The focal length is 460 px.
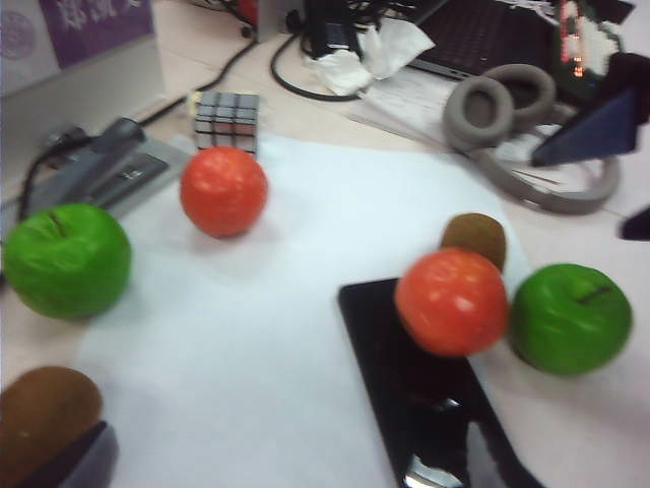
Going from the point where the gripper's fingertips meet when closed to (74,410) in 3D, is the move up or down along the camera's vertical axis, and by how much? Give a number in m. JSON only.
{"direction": "down", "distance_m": 0.053}

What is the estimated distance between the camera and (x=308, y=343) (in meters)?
0.350

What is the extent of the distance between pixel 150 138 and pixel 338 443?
14.58 inches

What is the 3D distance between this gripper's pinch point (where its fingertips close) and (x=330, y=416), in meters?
0.232

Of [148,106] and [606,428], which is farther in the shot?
[148,106]

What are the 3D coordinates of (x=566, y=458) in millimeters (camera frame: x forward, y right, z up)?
(314, 157, -144)

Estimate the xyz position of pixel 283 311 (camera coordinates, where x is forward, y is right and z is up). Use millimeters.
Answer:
(366, -40, -53)

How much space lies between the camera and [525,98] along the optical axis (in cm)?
57.7

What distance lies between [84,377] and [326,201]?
0.871 feet

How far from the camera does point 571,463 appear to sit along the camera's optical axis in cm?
31.2

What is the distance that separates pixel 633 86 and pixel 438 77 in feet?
1.429

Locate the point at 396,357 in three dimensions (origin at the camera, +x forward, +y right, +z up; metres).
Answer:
(0.339, 0.046, -0.082)

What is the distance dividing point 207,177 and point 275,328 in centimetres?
13.1

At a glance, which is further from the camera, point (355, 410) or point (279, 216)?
point (279, 216)

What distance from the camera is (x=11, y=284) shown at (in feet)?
0.970

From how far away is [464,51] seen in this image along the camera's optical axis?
71.0cm

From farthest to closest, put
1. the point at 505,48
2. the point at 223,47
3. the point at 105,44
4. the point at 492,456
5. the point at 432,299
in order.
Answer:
the point at 505,48
the point at 223,47
the point at 105,44
the point at 432,299
the point at 492,456

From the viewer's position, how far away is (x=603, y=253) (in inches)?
18.11

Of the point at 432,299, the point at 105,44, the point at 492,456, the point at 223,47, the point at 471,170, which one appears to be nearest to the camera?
the point at 492,456

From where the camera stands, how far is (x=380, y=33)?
65.8 cm

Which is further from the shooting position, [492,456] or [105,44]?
[105,44]

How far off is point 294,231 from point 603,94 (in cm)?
26.2

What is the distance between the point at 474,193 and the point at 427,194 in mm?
55

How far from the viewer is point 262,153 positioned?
20.04 inches

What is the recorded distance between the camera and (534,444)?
31.7 centimetres

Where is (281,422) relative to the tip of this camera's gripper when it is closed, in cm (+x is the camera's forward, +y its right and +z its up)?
(21.2, -2.5, -8.0)

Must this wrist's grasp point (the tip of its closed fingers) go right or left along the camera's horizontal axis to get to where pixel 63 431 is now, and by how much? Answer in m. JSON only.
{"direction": "left", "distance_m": 0.135}
